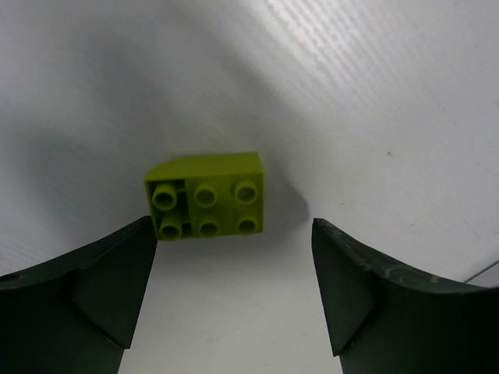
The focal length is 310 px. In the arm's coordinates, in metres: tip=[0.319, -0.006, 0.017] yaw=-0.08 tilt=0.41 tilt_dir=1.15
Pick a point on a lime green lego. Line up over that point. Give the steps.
Lime green lego: pixel (201, 196)
Going straight down, the gripper lands at: (232, 224)
Gap right in the image ≈ -0.014 m
Gap up in the image ≈ 0.025 m
Image right, in the arm's axes = (cos(yaw), sin(yaw)) = (cos(-0.08), sin(-0.08)) = (0.997, -0.080)
Image up, in the arm's axes = (-sin(yaw), cos(yaw)) = (0.080, 0.997)
Move = gap right · image right + gap up · image up = -0.014 · (0.997, -0.080) + 0.025 · (0.080, 0.997) = (-0.012, 0.026) m
Goal = tip + move = (0.319, -0.006) + (-0.012, 0.026) = (0.307, 0.020) m
Length of the move = √((-0.012)² + 0.026²) = 0.029 m
Lined up already (within 0.02 m)? 0.029 ≥ 0.02, so no
